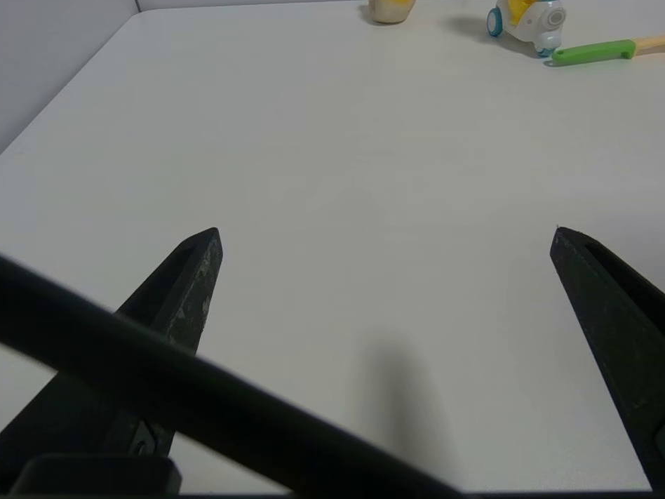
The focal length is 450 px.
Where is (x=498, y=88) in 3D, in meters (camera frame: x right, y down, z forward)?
(0.138, -0.134, 0.370)

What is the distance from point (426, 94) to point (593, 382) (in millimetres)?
263

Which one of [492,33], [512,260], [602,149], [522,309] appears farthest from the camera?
[492,33]

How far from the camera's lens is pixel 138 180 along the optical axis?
307mm

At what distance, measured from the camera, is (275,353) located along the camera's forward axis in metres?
0.204

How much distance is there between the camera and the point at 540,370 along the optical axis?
0.188 meters

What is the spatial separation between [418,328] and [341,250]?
6.4 centimetres

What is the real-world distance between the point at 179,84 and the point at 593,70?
1.201 ft

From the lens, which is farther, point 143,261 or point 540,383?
point 143,261

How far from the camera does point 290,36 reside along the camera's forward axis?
1.569 feet

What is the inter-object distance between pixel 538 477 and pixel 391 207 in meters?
0.160

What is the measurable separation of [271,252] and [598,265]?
178 mm

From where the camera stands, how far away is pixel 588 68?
1.270ft

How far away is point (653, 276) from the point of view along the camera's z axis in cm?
21.9

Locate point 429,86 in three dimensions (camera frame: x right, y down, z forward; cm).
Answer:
(8.2, -13.7, 37.9)

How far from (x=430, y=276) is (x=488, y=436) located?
0.273ft

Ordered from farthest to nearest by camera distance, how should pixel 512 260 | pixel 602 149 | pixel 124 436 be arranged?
pixel 602 149 > pixel 512 260 > pixel 124 436

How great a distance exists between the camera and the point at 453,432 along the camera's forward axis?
0.566 feet

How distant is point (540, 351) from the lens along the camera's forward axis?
194 mm

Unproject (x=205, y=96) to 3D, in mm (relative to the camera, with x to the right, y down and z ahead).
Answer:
(-108, -130, 390)

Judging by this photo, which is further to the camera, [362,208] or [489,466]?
[362,208]

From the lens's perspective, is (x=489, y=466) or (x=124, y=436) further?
(x=489, y=466)

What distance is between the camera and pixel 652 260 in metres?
0.227
